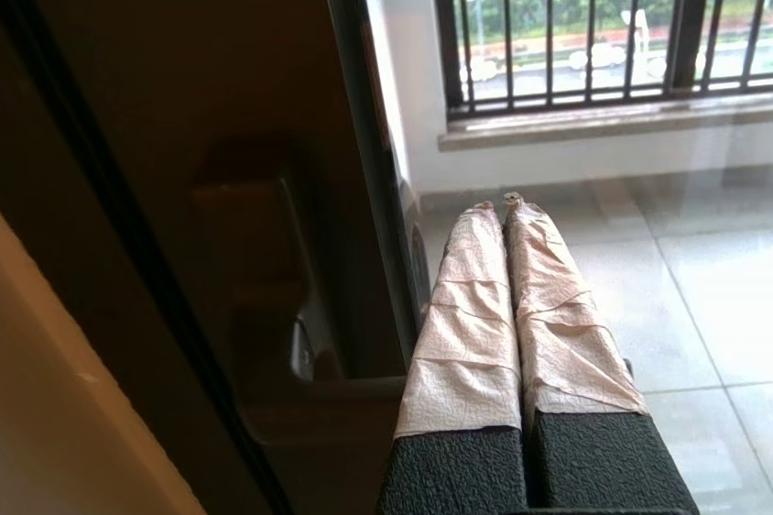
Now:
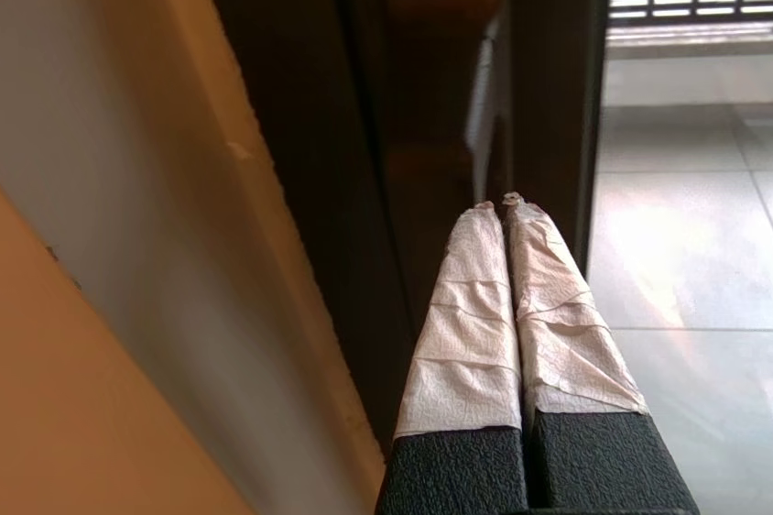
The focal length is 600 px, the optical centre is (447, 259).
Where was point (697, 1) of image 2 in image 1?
[590, 88]
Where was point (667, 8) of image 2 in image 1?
[565, 95]
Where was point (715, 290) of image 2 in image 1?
[630, 357]
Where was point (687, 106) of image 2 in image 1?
[592, 183]
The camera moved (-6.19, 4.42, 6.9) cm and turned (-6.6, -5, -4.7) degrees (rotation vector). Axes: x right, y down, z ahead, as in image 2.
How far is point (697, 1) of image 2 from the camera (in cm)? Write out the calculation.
Match in image 1: (590, 88)
Lens distortion: small
Without the rotation = (590, 88) rotated by (6.6, 5, 4.7) degrees = (671, 20)
Parallax in x = 671 - 697 = -26 px
Pixels from centre = 671 - 447 = 224 px
Depth = (focal length * move right - pixels from centre * move ahead) / parallax = (600 * (-6.19) - 224 * 6.9) / (-26) = (-3714 - 1545.6) / (-26) = -5259.6 / (-26) = 202.3 cm
